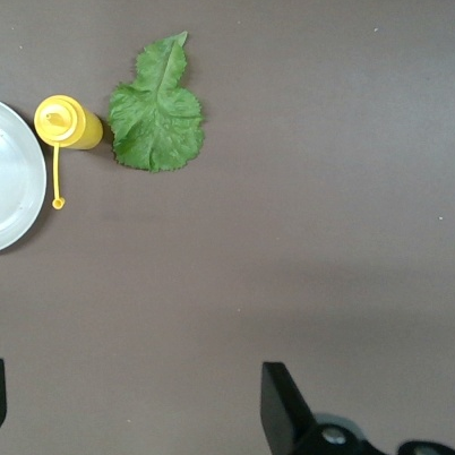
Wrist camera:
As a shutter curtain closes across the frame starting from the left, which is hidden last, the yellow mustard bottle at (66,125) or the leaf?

The leaf

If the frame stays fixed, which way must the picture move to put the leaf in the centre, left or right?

Right

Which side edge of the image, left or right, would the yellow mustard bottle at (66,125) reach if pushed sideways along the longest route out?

Right

